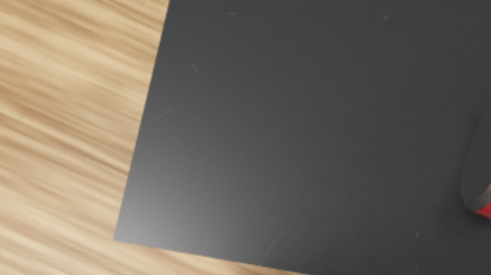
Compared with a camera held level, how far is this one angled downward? 76°
